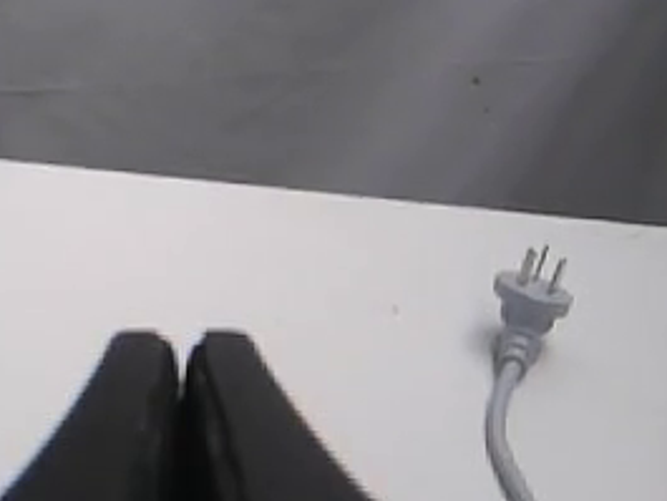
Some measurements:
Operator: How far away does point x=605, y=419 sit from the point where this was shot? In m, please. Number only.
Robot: 0.545
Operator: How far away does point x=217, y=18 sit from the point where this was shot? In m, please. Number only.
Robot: 1.216
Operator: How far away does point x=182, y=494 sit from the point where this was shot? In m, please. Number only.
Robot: 0.104
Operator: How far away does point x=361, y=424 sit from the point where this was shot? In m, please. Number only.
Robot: 0.523
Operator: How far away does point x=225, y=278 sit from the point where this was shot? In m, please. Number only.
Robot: 0.621
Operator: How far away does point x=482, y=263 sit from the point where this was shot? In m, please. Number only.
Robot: 0.661
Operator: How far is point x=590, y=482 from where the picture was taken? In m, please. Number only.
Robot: 0.506
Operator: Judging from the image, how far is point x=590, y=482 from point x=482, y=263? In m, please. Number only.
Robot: 0.177
